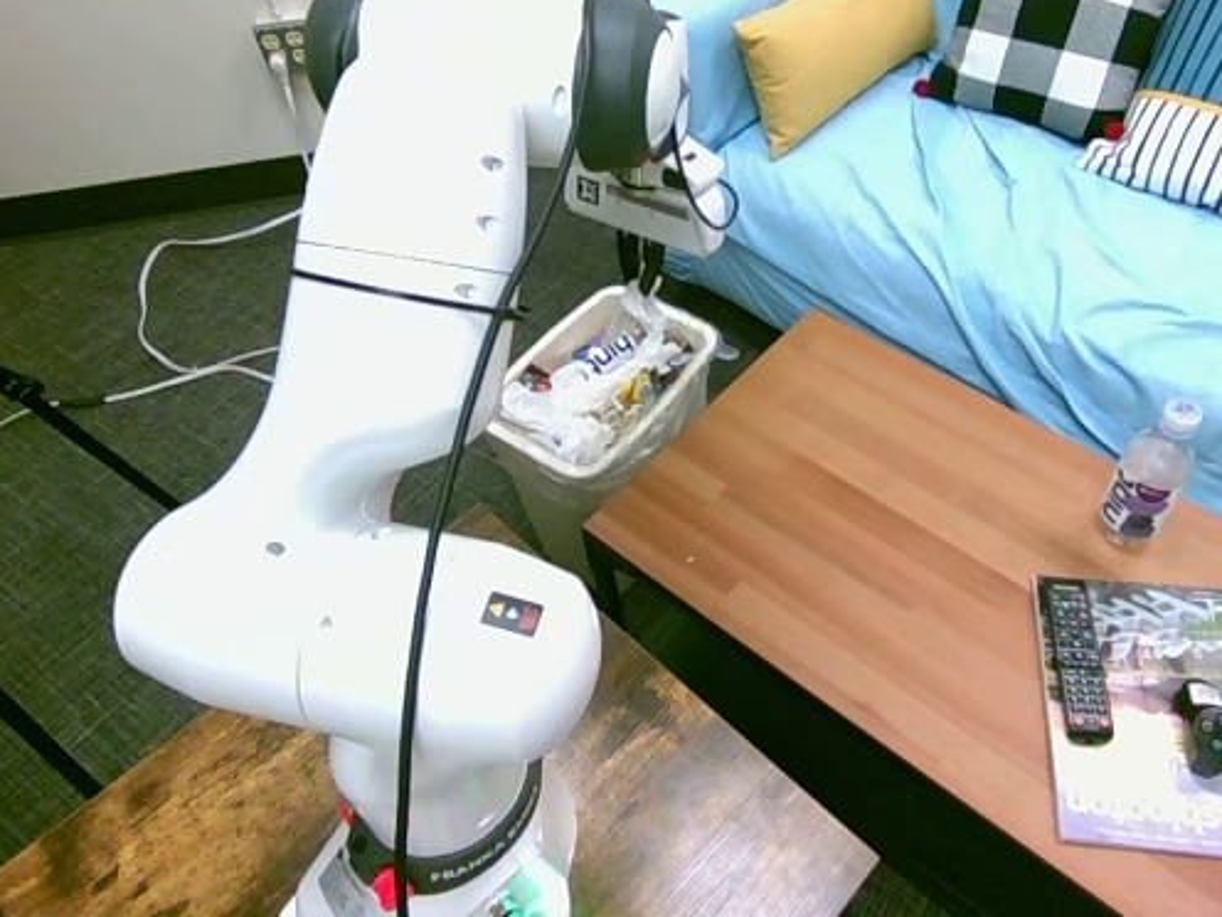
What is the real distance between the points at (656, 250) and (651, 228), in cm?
3.5
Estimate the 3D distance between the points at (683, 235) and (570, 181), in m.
0.159
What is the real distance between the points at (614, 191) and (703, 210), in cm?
12.3
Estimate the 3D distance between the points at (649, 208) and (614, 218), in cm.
5.5
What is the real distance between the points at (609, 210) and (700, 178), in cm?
14.0
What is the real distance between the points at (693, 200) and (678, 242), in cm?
6.6
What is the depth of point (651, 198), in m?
1.103
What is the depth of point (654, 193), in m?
1.093
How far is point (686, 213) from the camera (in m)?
1.090
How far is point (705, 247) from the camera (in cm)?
109.6
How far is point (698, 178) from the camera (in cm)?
105.4
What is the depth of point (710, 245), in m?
1.098
